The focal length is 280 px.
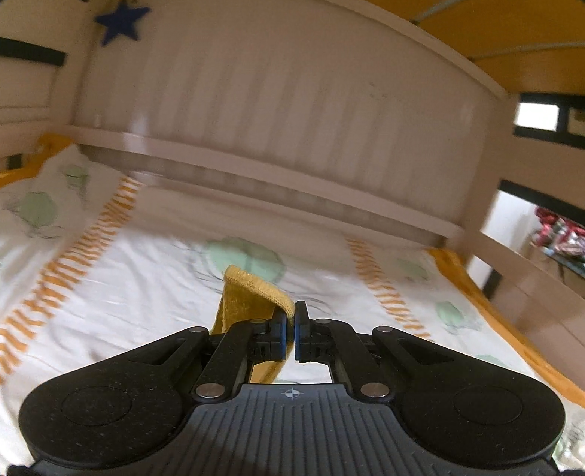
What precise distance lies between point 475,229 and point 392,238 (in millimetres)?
429

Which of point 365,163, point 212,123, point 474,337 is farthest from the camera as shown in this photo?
point 365,163

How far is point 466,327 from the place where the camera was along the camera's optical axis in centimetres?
68.8

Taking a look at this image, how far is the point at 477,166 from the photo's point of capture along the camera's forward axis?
1.09m

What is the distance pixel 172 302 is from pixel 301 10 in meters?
1.06

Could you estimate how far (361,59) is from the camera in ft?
2.91

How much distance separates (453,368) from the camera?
6.2 centimetres

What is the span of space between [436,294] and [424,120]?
0.70m

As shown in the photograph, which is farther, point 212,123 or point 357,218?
point 357,218

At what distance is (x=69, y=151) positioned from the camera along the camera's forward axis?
2.239 feet

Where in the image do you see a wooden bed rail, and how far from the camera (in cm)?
(520, 271), 80.5 cm

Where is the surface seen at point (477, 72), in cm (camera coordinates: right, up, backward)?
(81.7, 73.8, -86.9)

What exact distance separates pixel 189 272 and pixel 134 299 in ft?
0.56

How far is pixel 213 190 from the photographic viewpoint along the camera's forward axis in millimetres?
969

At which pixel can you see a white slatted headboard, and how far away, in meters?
(295, 118), 0.953 meters

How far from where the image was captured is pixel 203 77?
852mm

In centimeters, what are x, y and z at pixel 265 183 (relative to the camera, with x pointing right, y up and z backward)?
(-9.9, 20.3, -102.1)

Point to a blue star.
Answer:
(120,21)

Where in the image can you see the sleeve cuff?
(254, 298)

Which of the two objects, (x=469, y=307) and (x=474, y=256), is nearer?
(x=469, y=307)

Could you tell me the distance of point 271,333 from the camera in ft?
0.33
